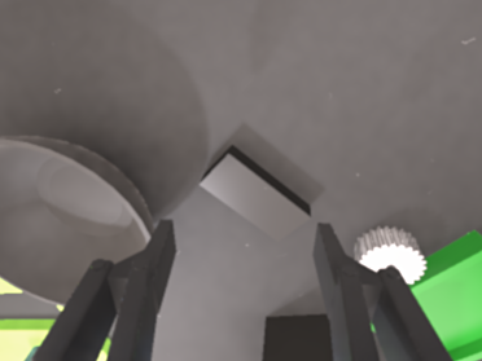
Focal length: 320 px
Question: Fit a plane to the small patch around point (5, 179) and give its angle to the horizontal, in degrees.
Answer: 47 deg

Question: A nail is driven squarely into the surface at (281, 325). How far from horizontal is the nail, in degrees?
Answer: 0 deg

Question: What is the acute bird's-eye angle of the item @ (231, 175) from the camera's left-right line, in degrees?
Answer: 39 deg

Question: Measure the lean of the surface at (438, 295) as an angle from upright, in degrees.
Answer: 90 deg

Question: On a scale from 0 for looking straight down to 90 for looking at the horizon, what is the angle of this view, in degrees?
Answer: 35 deg

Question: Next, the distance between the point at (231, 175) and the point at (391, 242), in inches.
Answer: 3.8 inches

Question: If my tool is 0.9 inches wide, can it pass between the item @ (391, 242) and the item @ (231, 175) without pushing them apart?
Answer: Yes

